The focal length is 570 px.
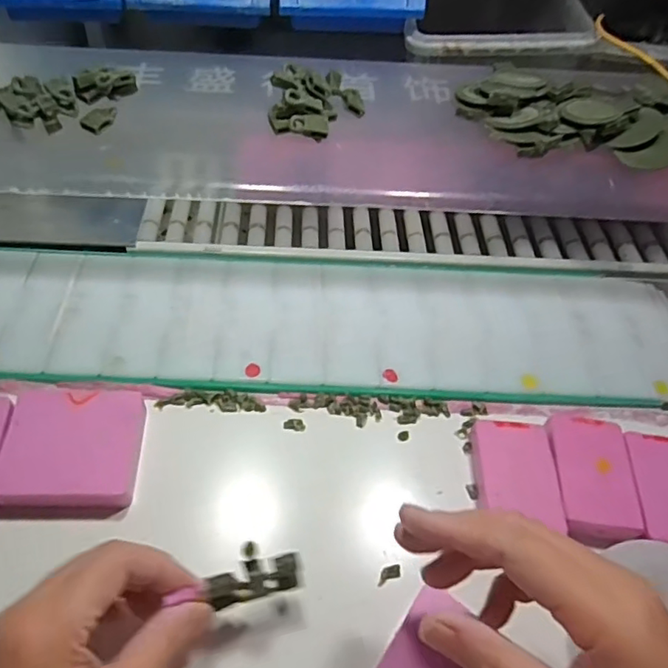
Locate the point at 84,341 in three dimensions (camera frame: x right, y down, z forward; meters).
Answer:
(-0.177, 0.005, 0.397)

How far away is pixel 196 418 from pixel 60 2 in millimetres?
367

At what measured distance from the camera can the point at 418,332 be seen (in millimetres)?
430

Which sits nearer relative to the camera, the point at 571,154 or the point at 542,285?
the point at 571,154

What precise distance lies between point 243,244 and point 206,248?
32 mm

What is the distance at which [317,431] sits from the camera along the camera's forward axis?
0.384 meters

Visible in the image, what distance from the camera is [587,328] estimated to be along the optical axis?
0.444m

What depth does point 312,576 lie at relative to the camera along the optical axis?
1.091 feet

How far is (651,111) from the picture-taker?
0.416 metres

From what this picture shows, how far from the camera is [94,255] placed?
1.473 feet

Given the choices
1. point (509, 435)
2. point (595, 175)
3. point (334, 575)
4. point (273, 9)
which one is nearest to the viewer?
point (334, 575)

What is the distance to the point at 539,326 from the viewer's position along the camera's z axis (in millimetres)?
441

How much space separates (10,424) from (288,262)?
0.231 meters

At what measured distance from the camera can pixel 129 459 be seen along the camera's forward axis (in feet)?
1.143

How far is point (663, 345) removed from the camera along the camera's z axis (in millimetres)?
450

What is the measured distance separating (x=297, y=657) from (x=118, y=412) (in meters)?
0.170

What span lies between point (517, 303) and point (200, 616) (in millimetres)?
310

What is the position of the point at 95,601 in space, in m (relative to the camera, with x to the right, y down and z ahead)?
(-0.098, 0.110, 0.239)

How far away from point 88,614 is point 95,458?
0.119 metres

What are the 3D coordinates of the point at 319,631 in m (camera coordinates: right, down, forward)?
(-0.008, 0.155, 0.313)

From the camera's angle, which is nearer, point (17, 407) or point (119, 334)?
point (17, 407)

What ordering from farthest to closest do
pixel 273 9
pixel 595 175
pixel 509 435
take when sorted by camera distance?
pixel 273 9 > pixel 595 175 > pixel 509 435

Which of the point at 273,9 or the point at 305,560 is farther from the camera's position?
the point at 273,9
